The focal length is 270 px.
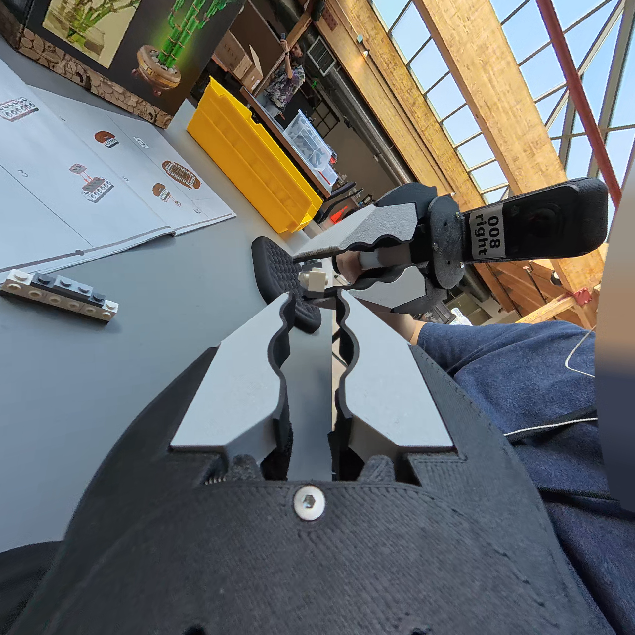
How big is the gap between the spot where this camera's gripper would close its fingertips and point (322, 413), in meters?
0.194

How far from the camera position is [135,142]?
0.341 m

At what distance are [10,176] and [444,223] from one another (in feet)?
1.007

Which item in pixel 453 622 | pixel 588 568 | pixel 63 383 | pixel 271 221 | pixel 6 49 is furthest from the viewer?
pixel 271 221

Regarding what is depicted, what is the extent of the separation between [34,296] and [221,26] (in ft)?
1.491

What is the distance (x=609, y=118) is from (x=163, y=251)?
24.378ft

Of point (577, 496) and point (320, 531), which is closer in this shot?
point (320, 531)

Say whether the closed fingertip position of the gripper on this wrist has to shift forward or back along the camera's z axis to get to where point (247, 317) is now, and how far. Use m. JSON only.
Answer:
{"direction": "forward", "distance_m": 0.149}

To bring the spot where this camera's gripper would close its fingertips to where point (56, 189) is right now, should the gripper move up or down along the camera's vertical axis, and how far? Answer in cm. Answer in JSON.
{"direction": "up", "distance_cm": 8.2}

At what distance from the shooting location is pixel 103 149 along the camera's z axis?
277 mm

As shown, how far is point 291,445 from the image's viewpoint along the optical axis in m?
0.232

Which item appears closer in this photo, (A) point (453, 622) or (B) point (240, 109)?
(A) point (453, 622)

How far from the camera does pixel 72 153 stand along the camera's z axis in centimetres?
22.3

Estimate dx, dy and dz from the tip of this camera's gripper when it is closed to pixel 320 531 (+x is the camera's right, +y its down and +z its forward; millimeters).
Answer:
(1, 52, -106)

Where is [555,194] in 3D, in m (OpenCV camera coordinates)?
(0.142, -0.073, 0.160)

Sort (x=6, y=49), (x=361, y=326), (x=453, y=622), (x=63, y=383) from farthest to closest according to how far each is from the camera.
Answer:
(x=6, y=49) > (x=63, y=383) > (x=361, y=326) > (x=453, y=622)

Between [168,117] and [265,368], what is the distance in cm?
52.5

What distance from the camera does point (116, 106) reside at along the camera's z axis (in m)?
0.361

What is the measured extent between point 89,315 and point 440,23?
4960 millimetres

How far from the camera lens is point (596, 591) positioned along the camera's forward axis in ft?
0.535

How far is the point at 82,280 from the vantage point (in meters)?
0.176

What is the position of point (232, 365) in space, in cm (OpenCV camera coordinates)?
(-2.8, 1.6, 8.7)

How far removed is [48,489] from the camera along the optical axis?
110 mm

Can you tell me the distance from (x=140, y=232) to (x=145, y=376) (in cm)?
14.1

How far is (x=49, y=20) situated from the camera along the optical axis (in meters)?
0.262

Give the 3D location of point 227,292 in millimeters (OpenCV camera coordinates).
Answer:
(-101, -28, 298)

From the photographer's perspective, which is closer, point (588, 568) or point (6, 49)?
point (588, 568)
